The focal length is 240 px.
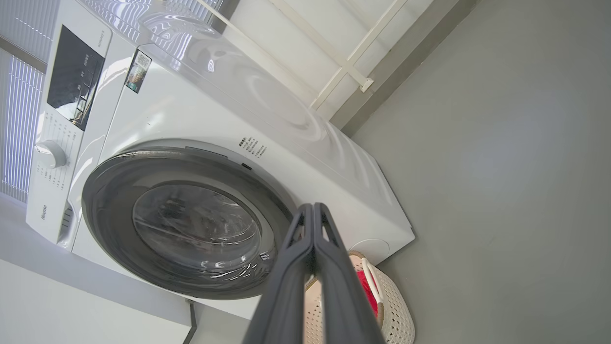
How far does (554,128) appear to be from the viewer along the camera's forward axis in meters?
0.457

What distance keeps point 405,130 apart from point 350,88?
444 millimetres

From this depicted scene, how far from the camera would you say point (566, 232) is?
363 millimetres

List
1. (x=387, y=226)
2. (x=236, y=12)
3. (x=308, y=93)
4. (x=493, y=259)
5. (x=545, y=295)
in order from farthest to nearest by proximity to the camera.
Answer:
(x=308, y=93), (x=236, y=12), (x=387, y=226), (x=493, y=259), (x=545, y=295)

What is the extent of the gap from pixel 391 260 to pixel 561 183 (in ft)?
1.245

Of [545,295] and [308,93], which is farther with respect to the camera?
[308,93]

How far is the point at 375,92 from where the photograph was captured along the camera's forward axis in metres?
1.068

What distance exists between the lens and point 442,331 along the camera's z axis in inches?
17.28

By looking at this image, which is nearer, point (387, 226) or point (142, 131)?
point (142, 131)

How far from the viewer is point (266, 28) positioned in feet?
3.410

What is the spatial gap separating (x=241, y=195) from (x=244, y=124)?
0.133 metres

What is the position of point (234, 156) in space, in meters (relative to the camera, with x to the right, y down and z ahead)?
(-0.133, -0.029, 0.439)

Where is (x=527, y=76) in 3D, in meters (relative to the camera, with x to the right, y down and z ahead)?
(0.542, -0.232, 0.566)

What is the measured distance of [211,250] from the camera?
631 millimetres

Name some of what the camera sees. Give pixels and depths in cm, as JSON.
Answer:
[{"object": "door", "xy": [115, 230], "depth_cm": 49.9}]

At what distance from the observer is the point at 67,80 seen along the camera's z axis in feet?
1.257

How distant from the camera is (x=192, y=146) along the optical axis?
0.405m

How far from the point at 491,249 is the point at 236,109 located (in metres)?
0.537
